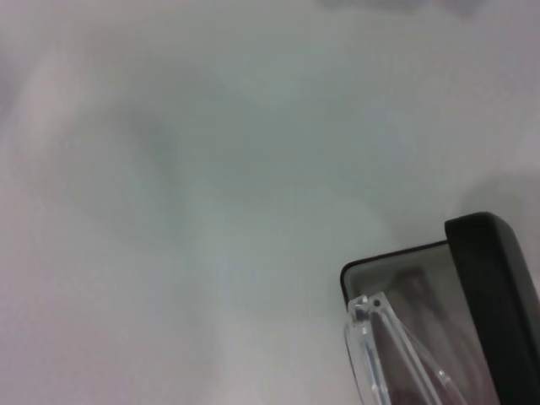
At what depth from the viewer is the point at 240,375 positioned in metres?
0.264

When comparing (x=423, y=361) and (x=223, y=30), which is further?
(x=223, y=30)

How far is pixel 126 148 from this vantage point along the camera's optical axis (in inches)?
11.75

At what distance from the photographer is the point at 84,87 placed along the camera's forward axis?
0.310 m

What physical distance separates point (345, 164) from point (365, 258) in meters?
0.054

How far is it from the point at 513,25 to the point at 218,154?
0.183 m

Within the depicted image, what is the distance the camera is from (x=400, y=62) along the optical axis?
295 mm

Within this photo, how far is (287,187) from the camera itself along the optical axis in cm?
28.4

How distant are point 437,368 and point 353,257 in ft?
0.219

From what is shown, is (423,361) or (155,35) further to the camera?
(155,35)

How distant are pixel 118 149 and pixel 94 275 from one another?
73 millimetres

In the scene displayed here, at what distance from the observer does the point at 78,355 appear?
0.273 m

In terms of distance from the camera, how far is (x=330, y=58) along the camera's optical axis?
0.300m

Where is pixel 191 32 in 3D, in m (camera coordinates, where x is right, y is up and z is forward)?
(-0.051, 0.104, 0.313)

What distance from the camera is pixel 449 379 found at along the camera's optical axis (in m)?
0.249

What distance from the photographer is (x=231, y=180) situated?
0.288 m

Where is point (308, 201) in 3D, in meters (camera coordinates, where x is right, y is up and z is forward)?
(0.018, 0.002, 0.281)

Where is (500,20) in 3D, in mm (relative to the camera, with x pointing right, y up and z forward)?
(129, 105, 295)

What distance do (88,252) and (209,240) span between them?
0.068 meters

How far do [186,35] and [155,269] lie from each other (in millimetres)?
143
